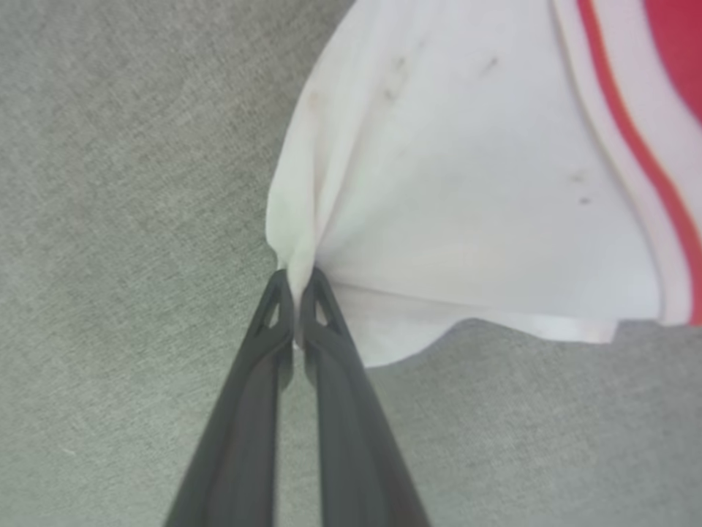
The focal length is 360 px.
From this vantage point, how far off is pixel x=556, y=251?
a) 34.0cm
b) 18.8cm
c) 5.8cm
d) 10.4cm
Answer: d) 10.4cm
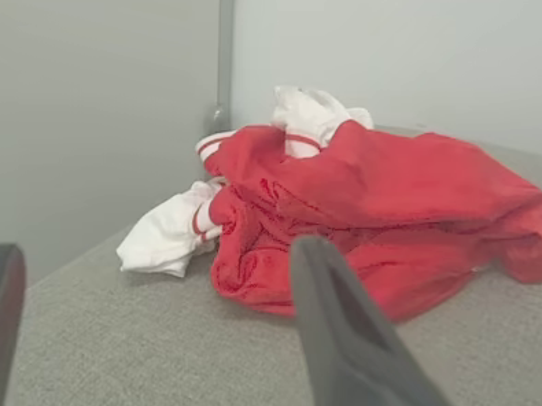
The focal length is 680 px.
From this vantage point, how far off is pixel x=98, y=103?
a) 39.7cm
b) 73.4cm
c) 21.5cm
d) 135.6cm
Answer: b) 73.4cm
